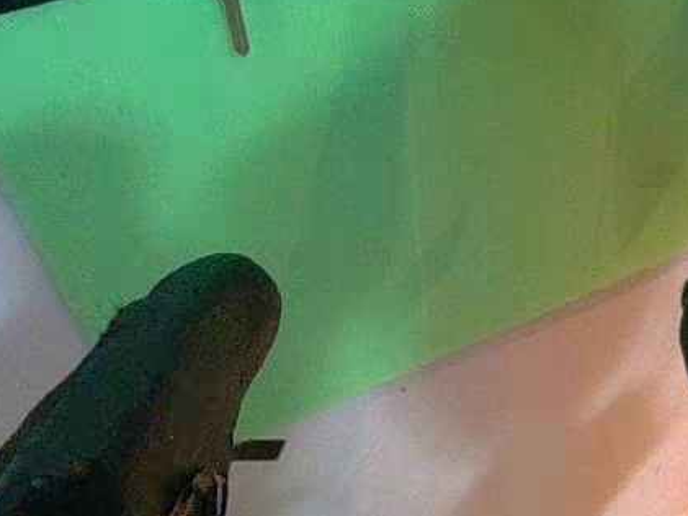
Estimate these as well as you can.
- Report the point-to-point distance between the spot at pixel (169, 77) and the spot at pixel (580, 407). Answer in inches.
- ~16.4 in
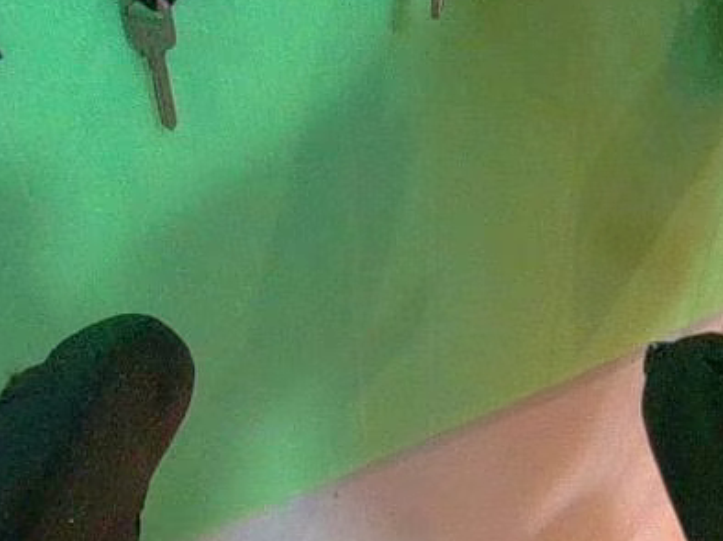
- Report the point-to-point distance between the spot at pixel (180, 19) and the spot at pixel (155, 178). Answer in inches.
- ~2.1 in
